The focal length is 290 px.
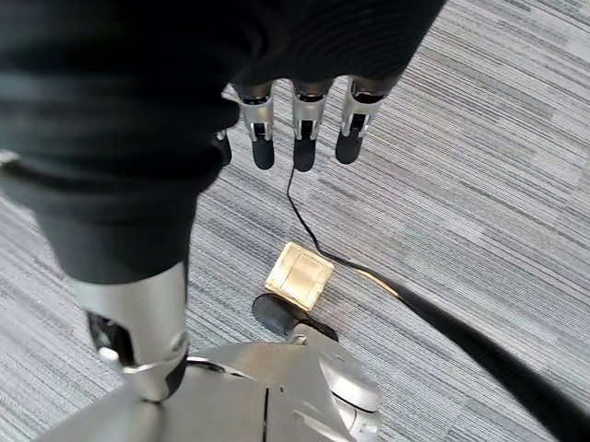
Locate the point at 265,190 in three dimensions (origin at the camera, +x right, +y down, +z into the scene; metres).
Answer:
(-0.033, -0.097, 0.637)

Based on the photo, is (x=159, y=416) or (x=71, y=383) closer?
(x=159, y=416)

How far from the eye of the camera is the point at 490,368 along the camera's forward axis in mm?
68

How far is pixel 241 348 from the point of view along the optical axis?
0.636ft

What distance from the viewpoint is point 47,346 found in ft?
2.015

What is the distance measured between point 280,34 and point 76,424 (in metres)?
0.112

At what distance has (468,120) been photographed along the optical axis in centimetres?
66.1

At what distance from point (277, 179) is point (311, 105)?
1.635ft

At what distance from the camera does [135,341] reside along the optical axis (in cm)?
6.7

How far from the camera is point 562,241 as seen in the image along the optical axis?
1.987 ft

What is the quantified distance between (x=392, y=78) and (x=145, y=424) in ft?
0.410

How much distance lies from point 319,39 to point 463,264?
0.666 m

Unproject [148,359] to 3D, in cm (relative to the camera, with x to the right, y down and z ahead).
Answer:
(-3.2, 3.0, 7.1)

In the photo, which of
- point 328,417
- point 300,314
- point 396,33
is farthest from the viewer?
point 300,314

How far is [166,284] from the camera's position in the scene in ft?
0.215

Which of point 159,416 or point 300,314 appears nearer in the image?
point 159,416

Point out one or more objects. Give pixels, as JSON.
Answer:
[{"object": "square floor socket plate", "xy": [299, 276]}]

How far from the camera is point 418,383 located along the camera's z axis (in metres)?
0.588
